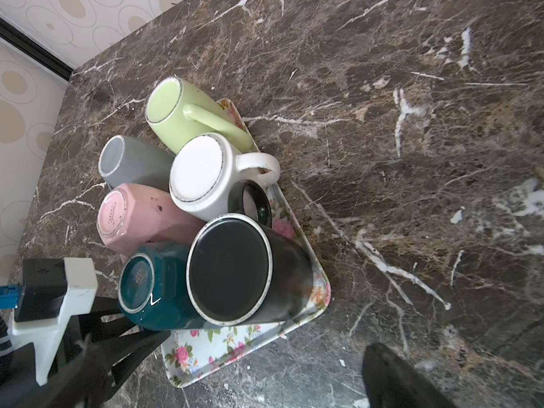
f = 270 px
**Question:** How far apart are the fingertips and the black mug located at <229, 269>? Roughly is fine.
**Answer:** 11 centimeters.

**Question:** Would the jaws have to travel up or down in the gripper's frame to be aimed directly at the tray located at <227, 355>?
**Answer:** Down.

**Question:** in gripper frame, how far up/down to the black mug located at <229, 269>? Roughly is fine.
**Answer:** Down by 4 centimeters.

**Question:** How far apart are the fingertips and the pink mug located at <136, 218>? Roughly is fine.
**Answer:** 21 centimeters.

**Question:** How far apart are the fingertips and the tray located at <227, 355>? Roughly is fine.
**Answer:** 22 centimeters.

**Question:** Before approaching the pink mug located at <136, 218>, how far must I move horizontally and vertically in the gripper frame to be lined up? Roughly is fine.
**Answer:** Left by 10 centimeters, down by 4 centimeters.

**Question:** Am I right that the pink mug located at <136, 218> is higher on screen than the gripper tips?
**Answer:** Yes.

